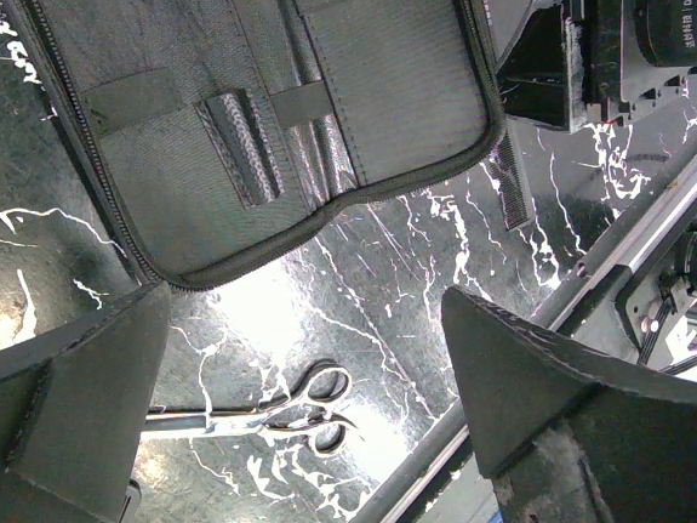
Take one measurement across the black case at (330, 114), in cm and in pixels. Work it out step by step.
Actual size ≈ 21.4 cm
Edges: (58, 114), (502, 114)
Size in the image = 502 - 58 = 444 px
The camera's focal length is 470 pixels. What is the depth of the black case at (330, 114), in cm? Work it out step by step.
Distance = focal length · actual size / size in the image = 470 · 21.4 / 444 = 22.7 cm
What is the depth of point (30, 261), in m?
0.202
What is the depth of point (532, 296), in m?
0.343
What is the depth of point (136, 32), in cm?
19.9
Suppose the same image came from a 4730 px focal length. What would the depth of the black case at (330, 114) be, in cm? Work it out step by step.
Distance = focal length · actual size / size in the image = 4730 · 21.4 / 444 = 228.0 cm
